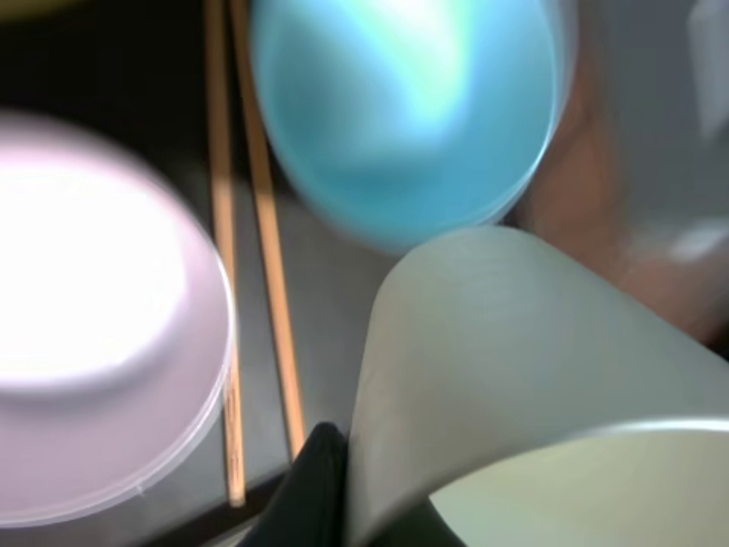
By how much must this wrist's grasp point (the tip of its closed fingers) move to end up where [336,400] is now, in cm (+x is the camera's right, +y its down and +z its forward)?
(-0.9, 2.7, 14.3)

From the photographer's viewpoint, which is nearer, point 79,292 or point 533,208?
point 79,292

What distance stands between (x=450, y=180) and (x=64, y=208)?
14.6cm

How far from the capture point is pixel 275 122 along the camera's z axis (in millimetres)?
156

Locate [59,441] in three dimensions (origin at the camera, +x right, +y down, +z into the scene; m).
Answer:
(-0.113, 0.062, 0.176)

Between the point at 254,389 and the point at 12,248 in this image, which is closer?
the point at 12,248

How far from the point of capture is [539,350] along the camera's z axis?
0.075 metres

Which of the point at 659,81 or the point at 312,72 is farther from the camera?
the point at 659,81

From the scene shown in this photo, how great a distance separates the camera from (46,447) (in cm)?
17.2

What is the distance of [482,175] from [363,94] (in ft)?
0.199

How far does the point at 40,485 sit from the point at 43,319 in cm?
5.8

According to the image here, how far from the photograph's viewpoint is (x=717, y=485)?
92mm

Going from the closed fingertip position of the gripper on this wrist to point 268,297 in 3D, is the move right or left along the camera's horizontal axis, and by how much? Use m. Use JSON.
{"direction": "left", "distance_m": 0.037}

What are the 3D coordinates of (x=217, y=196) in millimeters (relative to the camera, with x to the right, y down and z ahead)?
(-59, -31, 195)

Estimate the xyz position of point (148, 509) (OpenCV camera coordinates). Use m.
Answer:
(-0.096, 0.104, 0.212)

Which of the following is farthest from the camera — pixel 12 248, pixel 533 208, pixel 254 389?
pixel 533 208

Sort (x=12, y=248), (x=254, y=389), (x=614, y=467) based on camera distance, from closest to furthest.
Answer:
1. (x=614, y=467)
2. (x=12, y=248)
3. (x=254, y=389)

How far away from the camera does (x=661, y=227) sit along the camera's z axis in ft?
0.877

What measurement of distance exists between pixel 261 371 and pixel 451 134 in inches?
5.27

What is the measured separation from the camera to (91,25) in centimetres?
16.7

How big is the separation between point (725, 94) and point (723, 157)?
2.9 cm

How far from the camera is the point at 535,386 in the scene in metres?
0.067

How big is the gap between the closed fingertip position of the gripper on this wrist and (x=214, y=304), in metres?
0.122

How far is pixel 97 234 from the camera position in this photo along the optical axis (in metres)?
0.179

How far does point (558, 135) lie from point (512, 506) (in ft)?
0.663

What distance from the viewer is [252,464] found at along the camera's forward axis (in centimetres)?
22.7

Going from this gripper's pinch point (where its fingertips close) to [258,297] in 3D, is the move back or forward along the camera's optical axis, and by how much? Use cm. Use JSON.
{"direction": "forward", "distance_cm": 11.7}
